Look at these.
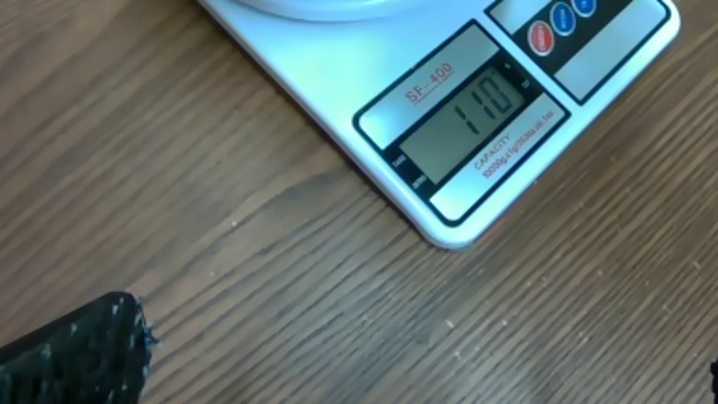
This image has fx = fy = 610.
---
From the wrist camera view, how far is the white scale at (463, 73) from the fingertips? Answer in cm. 15.1 cm.
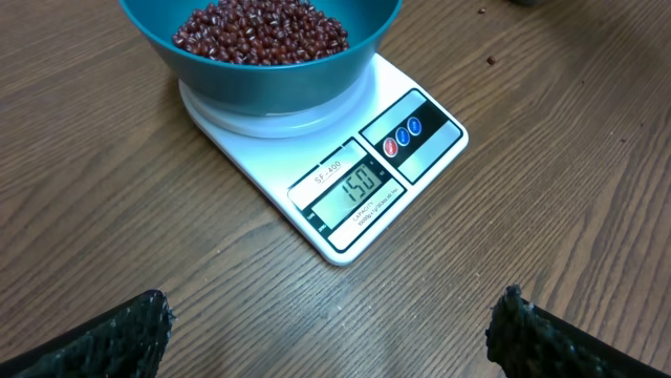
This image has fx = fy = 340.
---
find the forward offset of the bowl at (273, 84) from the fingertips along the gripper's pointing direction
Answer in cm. 11.3 cm.
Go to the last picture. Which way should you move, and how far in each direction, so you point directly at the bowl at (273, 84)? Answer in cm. 3.3 cm to the left; 4.3 cm up.
